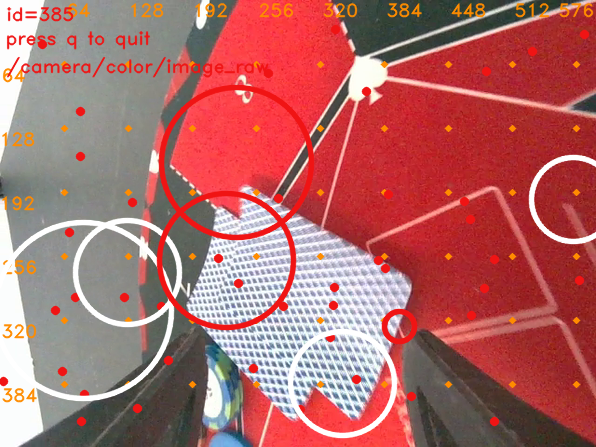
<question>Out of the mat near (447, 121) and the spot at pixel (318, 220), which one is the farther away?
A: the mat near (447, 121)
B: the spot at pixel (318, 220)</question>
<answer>B: the spot at pixel (318, 220)</answer>
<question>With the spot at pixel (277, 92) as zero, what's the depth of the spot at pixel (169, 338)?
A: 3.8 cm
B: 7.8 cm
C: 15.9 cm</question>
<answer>B: 7.8 cm</answer>
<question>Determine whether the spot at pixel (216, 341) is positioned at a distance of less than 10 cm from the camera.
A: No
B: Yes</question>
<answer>A: No</answer>
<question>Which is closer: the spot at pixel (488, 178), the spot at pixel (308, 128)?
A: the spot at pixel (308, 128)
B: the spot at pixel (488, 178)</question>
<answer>B: the spot at pixel (488, 178)</answer>
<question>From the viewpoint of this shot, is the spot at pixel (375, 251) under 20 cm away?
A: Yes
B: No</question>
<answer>A: Yes</answer>
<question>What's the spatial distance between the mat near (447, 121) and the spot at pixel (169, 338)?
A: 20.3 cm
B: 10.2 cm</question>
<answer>A: 20.3 cm</answer>
